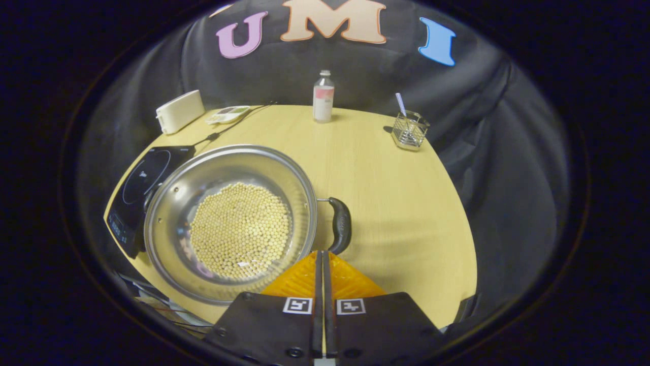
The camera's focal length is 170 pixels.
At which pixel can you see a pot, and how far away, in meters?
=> (231,223), 0.227 metres
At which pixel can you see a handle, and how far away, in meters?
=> (341,224), 0.163 metres
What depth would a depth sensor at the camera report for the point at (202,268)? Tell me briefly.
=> Seen from the camera, the point at (202,268) lies at a depth of 0.162 metres.
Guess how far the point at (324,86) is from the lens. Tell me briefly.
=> The point at (324,86) has a depth from the camera of 0.388 metres.
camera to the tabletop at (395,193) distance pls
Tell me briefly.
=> In this image, the depth of the tabletop at (395,193) is roughly 0.305 metres.
